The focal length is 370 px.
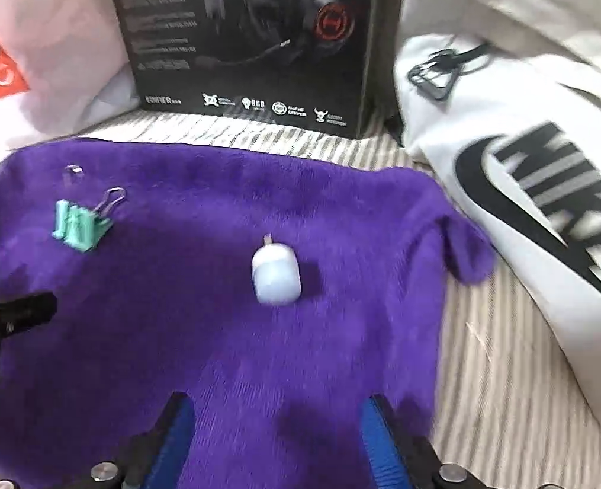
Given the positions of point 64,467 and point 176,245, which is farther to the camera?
point 176,245

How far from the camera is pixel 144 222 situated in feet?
0.735

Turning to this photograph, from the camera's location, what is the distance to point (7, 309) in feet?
0.429

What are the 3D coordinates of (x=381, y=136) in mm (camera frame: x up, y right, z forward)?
(95, 69, 300)

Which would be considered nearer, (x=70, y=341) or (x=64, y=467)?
(x=64, y=467)

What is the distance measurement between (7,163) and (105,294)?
0.589ft

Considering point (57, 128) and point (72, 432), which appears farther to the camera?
point (57, 128)

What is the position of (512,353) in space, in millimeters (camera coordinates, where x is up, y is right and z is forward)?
(-57, 123, 177)

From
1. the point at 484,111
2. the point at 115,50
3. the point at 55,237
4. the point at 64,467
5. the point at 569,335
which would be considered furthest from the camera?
the point at 115,50

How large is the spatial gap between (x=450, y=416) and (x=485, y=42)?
22.1 cm

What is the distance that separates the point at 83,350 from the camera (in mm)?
168

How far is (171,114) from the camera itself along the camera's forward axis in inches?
12.70

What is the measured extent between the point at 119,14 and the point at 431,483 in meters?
0.362

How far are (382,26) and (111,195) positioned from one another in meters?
0.227

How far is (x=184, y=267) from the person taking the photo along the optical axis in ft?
0.661

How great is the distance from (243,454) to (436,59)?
25.5cm

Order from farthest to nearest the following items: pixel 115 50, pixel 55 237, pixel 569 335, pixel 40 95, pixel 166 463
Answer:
pixel 115 50
pixel 40 95
pixel 55 237
pixel 569 335
pixel 166 463

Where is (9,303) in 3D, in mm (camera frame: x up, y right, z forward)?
(-22, -140, 133)

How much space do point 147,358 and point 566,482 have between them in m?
0.241

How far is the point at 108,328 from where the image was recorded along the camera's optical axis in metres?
0.176

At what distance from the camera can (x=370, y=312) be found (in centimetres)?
18.3

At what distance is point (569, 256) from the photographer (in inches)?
5.86

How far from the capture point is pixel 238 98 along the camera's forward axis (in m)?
0.293
